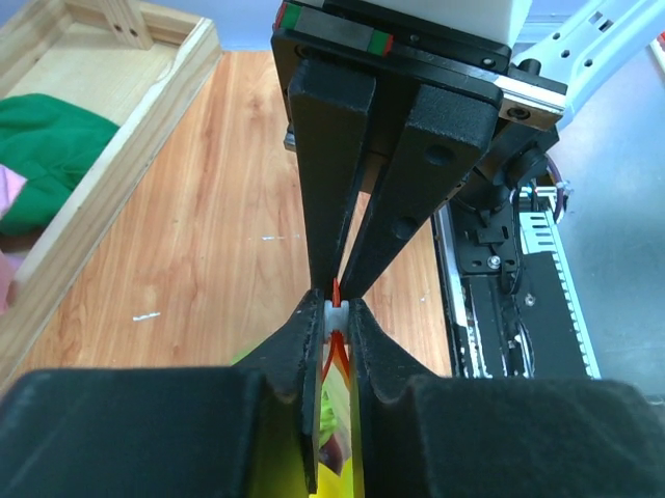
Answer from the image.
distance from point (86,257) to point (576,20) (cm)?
I get 49.5 centimetres.
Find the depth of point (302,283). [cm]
Depth: 41.5 centimetres.
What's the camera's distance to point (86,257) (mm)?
It's roughly 418 millimetres from the lens.
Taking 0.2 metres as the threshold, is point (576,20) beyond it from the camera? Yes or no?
Yes.
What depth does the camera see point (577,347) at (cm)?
Roughly 38.9 centimetres.
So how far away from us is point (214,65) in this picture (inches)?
Estimated at 21.3 inches.
